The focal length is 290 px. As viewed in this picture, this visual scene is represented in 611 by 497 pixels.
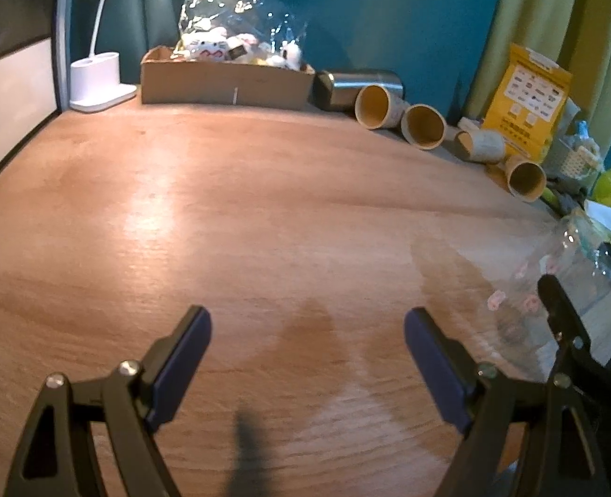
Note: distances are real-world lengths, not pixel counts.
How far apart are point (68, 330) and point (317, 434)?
14.3cm

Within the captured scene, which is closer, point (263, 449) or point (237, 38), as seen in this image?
point (263, 449)

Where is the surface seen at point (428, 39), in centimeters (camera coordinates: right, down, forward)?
(25.2, -42.2, 42.8)

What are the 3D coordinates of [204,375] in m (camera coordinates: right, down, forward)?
(-0.049, 0.063, 0.125)

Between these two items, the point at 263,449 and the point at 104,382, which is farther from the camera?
the point at 263,449

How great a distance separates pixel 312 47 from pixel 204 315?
511mm

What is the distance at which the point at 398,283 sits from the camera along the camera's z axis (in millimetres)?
198

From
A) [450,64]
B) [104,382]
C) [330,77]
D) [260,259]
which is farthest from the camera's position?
[450,64]

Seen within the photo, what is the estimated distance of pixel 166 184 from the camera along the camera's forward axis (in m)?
0.216

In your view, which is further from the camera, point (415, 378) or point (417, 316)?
point (415, 378)

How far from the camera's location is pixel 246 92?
1.188ft

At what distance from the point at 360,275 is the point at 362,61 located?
0.473 meters

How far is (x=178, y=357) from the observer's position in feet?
0.270

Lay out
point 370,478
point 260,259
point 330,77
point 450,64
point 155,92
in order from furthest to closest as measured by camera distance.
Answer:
point 450,64, point 330,77, point 155,92, point 260,259, point 370,478

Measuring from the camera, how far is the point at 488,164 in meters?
0.437

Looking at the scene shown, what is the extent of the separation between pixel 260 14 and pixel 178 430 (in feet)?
1.666

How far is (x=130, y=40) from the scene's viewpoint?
0.308 m

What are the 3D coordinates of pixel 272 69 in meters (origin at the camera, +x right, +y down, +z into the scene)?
(-0.047, -0.249, 0.343)

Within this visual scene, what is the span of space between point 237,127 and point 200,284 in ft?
0.756

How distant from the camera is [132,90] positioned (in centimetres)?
33.5

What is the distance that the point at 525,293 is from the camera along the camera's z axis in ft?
0.721

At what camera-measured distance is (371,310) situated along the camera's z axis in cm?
17.6

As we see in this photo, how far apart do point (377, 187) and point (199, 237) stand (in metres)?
0.186
